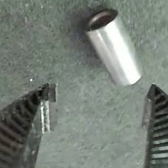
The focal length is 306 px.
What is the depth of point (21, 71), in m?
0.177
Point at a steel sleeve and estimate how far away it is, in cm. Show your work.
Pixel: (113, 49)
Edges: (96, 13), (132, 85)
Apparent span = sqrt((132 - 96)^2 + (85 - 13)^2) = 80 px
True span ≈ 4.3 cm
Distance = focal length * true span / apparent span = 306 * 4.3 / 80 = 16.4 cm
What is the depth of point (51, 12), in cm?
15.8
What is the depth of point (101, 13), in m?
0.155
